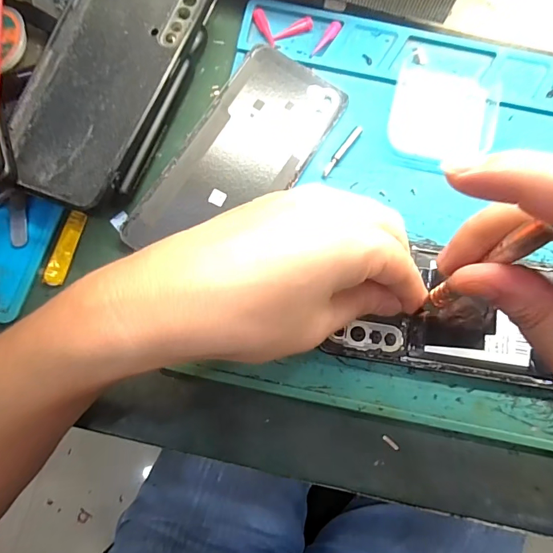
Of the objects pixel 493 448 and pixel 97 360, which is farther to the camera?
pixel 493 448

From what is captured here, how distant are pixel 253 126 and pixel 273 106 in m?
0.019

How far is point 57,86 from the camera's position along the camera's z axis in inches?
9.67

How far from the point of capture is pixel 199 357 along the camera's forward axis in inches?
5.92

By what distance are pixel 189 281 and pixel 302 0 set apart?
224mm

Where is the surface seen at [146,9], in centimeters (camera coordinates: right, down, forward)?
(-7.8, -16.1, 25.0)

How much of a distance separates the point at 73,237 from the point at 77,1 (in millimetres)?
141

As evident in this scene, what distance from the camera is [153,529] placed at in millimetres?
416

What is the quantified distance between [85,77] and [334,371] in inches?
8.93

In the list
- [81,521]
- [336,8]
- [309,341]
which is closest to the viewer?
[309,341]

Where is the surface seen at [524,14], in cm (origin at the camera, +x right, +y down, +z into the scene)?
(17.3, -18.3, 28.6)

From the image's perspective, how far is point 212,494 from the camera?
42.8 cm

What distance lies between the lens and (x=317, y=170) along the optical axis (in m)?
0.255

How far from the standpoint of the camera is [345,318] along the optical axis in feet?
0.609

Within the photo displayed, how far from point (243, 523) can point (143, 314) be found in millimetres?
371

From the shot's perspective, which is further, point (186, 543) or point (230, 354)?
point (186, 543)

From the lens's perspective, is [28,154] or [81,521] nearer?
[28,154]

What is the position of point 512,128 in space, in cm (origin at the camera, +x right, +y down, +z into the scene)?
(15.3, -9.5, 26.4)

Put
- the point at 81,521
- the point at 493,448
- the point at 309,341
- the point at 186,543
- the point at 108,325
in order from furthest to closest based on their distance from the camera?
the point at 81,521 → the point at 186,543 → the point at 493,448 → the point at 309,341 → the point at 108,325

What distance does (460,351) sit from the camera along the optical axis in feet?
0.740

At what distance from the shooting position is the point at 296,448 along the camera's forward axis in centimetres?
22.5

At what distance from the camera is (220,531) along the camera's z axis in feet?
1.352

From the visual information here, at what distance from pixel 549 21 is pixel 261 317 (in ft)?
1.007
